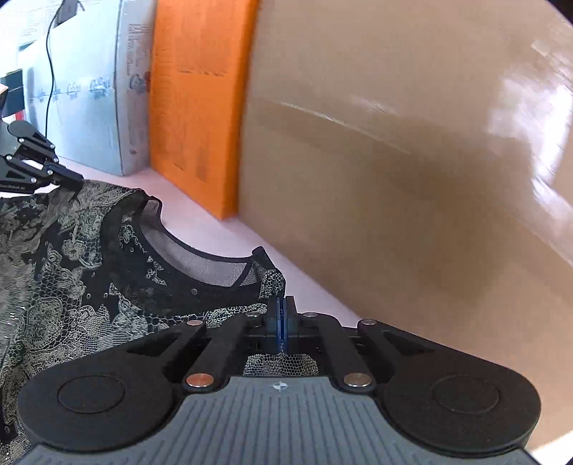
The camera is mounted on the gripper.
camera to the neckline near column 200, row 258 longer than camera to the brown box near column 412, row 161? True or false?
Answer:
true
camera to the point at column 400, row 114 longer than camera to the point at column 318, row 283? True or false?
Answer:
false
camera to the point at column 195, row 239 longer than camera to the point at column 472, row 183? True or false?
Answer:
true
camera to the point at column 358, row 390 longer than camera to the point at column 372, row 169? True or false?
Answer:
false
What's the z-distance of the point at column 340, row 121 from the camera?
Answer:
13.9 centimetres
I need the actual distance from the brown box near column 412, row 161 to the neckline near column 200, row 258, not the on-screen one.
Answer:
16.9 centimetres
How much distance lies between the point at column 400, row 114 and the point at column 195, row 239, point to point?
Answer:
19.1 centimetres
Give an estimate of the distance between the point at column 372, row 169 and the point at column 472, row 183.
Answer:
5.6 centimetres
